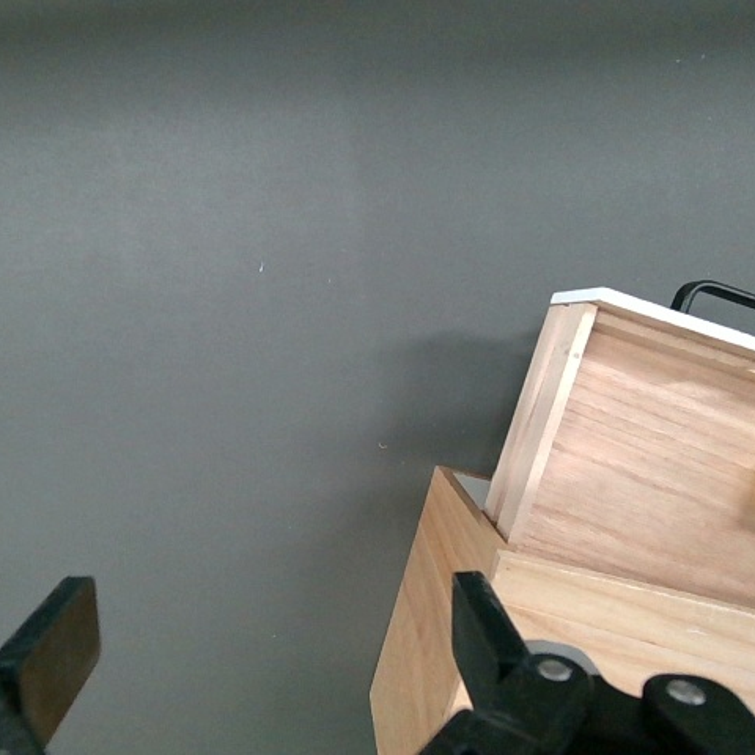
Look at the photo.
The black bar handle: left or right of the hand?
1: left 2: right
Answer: 2: right
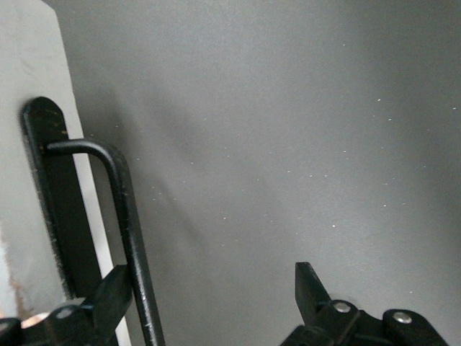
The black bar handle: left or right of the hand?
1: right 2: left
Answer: 2: left
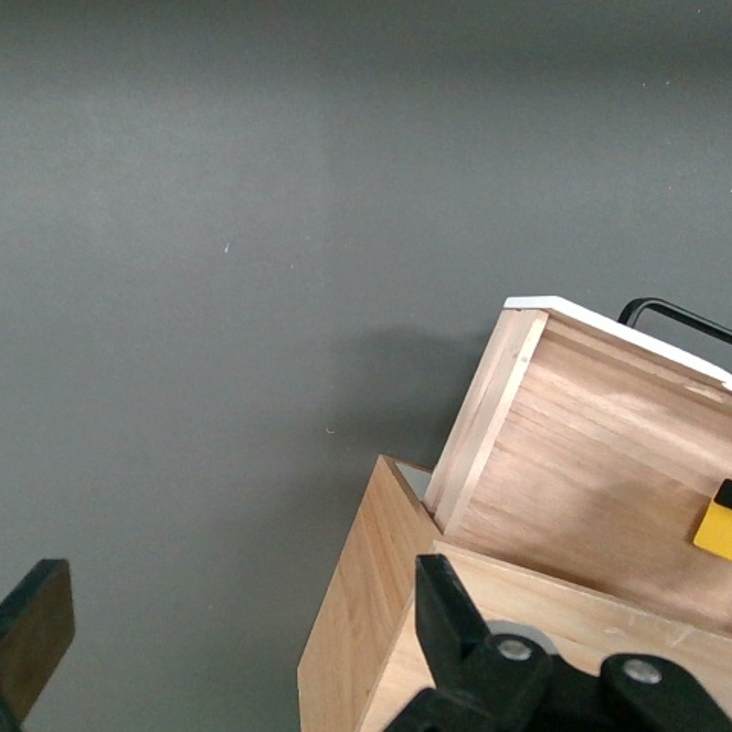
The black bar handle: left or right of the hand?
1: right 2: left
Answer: 1: right
